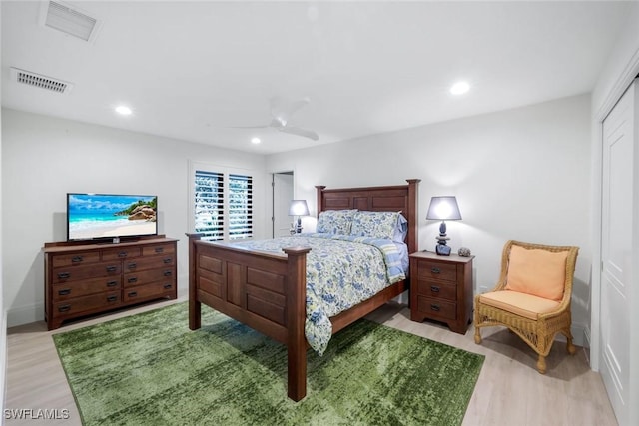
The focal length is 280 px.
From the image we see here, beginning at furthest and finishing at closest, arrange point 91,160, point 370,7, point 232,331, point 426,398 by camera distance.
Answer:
point 91,160
point 232,331
point 426,398
point 370,7

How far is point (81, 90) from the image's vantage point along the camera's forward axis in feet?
9.10

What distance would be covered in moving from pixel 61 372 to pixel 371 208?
3851mm

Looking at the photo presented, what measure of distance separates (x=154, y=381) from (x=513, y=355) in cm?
315

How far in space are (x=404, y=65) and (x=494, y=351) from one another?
2.74 meters

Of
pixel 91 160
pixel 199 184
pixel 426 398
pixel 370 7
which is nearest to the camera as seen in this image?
pixel 370 7

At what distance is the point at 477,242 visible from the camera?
349 cm

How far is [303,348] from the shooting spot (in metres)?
2.08

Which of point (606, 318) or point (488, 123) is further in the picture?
point (488, 123)

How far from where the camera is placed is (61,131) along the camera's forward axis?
144 inches

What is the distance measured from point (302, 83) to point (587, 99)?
286cm

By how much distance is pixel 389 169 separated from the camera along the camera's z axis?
4.26 meters

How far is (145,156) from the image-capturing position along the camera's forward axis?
4.42m

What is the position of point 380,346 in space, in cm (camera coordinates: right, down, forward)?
(61, 133, 280)

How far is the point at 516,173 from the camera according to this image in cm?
319

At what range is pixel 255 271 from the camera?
8.14 ft

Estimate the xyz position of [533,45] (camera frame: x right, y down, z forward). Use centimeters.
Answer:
(153, -120, 201)

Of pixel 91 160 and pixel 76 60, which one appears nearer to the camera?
pixel 76 60

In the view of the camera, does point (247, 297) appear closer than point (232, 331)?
Yes

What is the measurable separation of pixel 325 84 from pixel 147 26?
1.44m

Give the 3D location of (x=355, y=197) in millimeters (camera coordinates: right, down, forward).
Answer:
(588, -250, 4527)

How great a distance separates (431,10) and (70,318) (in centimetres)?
467

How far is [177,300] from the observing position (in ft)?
13.7
